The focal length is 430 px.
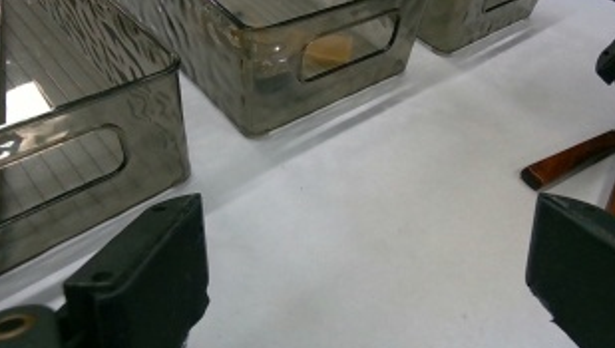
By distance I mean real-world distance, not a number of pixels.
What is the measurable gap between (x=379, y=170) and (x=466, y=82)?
0.132 metres

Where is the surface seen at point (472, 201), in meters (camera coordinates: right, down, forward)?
(0.101, 0.017, 0.257)

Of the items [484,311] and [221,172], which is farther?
[221,172]

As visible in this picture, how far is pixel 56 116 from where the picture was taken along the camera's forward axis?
0.552 feet

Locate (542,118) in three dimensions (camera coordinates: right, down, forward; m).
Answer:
(0.180, -0.043, 0.320)

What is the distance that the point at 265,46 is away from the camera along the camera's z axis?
0.227 metres

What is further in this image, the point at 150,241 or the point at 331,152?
the point at 331,152

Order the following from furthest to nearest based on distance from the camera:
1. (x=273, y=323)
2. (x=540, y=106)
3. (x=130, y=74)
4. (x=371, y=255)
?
(x=540, y=106), (x=130, y=74), (x=371, y=255), (x=273, y=323)

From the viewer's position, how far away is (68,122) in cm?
17.3

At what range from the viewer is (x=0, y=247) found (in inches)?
7.48

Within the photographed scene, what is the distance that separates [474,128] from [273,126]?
14.4 cm

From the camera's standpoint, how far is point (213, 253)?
219 millimetres

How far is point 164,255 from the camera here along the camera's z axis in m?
0.078

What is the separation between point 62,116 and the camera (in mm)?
169

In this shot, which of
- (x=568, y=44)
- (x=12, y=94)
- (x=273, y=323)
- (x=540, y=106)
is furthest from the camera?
(x=568, y=44)

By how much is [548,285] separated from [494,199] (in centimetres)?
18.7

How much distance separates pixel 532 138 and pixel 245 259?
223 mm

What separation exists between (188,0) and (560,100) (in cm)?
28.8

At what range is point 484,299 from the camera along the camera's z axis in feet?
0.701

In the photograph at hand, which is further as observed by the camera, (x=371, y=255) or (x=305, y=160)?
(x=305, y=160)

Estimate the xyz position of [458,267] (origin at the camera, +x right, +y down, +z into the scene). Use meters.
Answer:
(0.081, 0.050, 0.226)

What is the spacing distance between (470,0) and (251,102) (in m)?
0.198

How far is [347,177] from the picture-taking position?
0.261m
